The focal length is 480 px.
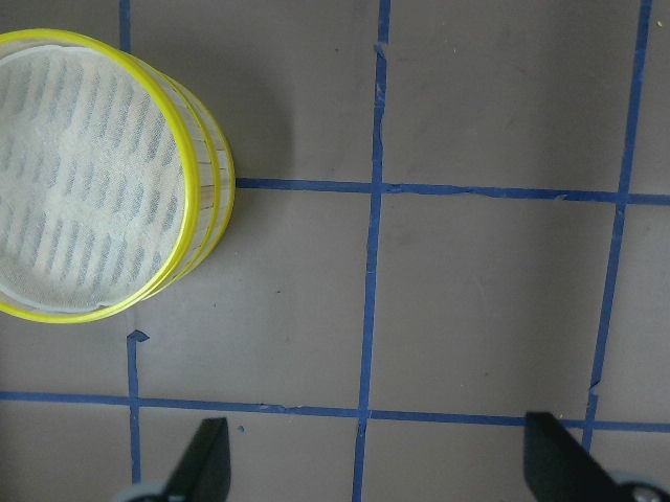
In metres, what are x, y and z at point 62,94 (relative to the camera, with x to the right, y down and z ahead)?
(-0.218, -0.120, 0.377)

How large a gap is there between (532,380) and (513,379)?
0.019m

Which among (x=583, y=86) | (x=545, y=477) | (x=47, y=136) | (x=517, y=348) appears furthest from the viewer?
(x=517, y=348)

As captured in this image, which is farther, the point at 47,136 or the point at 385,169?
the point at 385,169

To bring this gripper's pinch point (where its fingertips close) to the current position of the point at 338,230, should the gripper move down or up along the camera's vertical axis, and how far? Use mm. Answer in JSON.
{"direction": "up", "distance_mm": 77}

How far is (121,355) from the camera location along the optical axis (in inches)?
19.87

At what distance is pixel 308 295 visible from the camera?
48.9 cm

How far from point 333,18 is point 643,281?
39.4 cm

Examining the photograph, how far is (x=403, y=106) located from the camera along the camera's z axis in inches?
17.91

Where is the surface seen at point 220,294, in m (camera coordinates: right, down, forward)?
(-0.123, 0.047, 0.491)

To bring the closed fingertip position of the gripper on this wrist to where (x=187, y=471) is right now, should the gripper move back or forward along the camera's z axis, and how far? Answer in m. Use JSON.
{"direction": "back", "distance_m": 0.046}

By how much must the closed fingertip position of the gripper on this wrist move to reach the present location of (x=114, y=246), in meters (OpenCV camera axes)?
(-0.196, -0.061, 0.236)

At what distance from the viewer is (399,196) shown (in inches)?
18.47

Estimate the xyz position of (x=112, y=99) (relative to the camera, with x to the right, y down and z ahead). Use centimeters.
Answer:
(-17.8, -11.6, 37.7)

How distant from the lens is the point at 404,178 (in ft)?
1.529

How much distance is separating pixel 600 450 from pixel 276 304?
1.222 ft

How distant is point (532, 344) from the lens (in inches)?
19.30

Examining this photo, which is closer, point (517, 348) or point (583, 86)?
point (583, 86)

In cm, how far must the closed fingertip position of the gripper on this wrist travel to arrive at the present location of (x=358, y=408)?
36.4

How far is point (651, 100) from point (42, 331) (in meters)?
0.644

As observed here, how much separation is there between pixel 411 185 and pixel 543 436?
1.161ft

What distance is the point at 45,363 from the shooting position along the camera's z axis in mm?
509

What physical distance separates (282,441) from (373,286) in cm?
19.6

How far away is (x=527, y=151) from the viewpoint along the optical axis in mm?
459

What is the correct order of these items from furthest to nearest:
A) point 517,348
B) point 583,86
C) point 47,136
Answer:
point 517,348, point 583,86, point 47,136

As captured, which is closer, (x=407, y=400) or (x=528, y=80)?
(x=528, y=80)

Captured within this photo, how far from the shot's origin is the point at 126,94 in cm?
37.5
